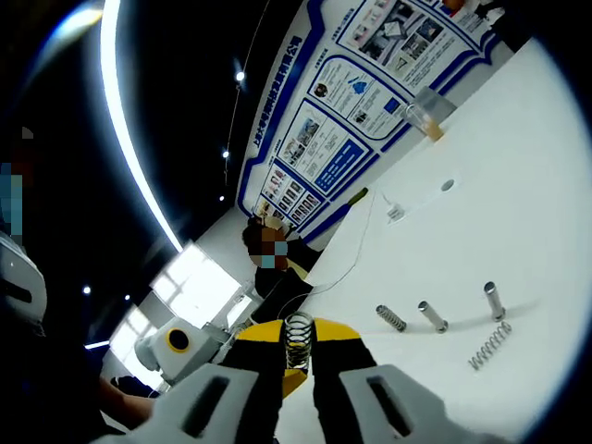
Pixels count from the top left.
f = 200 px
Distance of the spot at (x=285, y=218) from camera < 8 m? Yes or no?

Yes

How far is the spot at (x=285, y=218) to the bare pin near (x=431, y=316)?

Approximately 4.11 m.

distance camera the bare pin near (x=431, y=316)

Maybe 0.16 m.

Can you measure the spot at (x=327, y=94) to the spot at (x=300, y=180)?

About 1.56 m apart.

What's the distance to the spot at (x=327, y=94) from the camera position?

Roughly 1.86 m.

